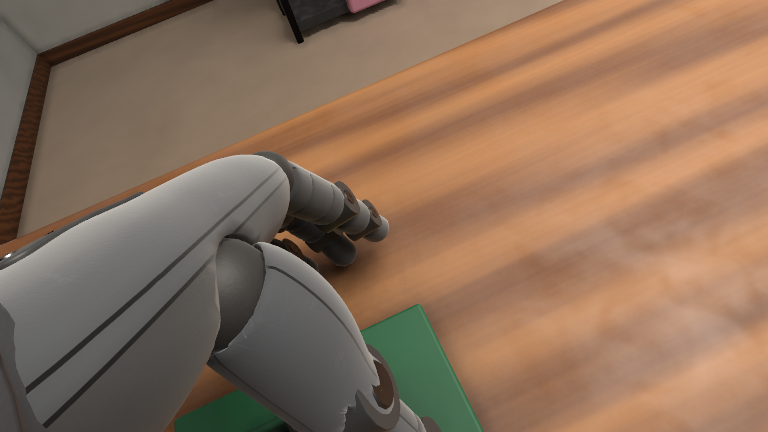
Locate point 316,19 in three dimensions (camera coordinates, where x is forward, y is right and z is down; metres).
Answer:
(1.890, -0.319, -0.928)

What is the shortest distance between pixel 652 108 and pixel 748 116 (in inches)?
1.92

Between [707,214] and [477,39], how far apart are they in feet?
0.676

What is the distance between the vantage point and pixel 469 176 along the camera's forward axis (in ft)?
0.819

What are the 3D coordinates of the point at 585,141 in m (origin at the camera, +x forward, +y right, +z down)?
(0.247, 0.124, -0.046)

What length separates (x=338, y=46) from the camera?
1867mm

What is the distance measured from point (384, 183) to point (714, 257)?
17.8 centimetres

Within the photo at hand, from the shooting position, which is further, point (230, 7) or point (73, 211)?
point (230, 7)

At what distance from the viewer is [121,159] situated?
1719 millimetres

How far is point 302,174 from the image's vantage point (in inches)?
5.66

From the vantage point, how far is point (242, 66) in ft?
6.344

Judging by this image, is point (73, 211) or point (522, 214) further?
point (73, 211)

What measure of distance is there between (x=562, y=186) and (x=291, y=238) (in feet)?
0.543

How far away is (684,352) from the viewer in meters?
0.175

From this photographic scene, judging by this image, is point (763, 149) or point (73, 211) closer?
point (763, 149)

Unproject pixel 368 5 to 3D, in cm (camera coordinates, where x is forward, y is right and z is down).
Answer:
(189.0, -7.3, -99.4)

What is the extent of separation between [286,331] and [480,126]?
8.76 inches

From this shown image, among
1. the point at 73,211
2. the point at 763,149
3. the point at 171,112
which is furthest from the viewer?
the point at 171,112

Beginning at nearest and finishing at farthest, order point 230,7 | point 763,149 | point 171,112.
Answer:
1. point 763,149
2. point 171,112
3. point 230,7

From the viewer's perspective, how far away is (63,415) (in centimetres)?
5.0

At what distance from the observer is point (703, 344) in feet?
0.574

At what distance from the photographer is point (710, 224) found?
0.667 ft

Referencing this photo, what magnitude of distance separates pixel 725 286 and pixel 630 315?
0.046m
